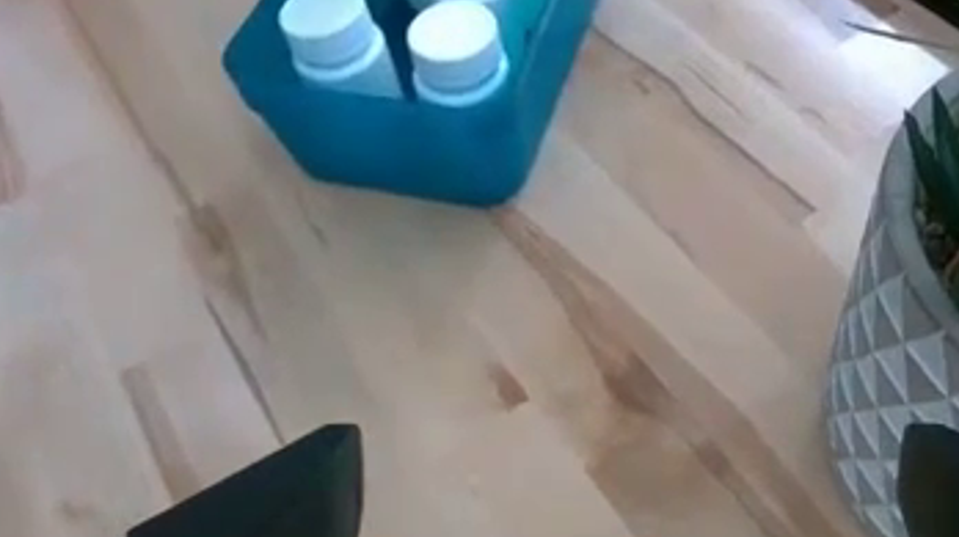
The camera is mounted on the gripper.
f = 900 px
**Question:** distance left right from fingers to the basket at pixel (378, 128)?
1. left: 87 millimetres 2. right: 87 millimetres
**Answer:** 1. left: 87 millimetres

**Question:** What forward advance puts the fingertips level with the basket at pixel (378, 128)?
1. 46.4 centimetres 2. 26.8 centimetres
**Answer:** 2. 26.8 centimetres

